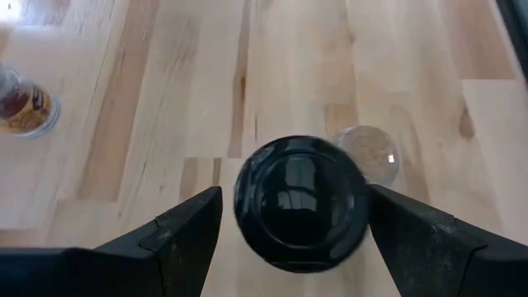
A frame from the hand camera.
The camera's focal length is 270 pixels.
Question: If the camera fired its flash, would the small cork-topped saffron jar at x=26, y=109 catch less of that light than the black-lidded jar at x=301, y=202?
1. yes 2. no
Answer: 1

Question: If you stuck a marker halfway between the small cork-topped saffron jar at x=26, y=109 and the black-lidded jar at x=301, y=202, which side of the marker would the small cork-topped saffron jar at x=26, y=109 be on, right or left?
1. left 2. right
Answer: 1

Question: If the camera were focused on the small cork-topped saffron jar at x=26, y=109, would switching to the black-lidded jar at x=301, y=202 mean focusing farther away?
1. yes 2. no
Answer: 2

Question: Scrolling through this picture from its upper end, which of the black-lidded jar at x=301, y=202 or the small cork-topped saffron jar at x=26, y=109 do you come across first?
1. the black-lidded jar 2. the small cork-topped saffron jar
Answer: 2

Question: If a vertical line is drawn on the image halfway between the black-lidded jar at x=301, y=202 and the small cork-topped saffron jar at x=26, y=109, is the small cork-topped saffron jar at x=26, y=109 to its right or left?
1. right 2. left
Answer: 2

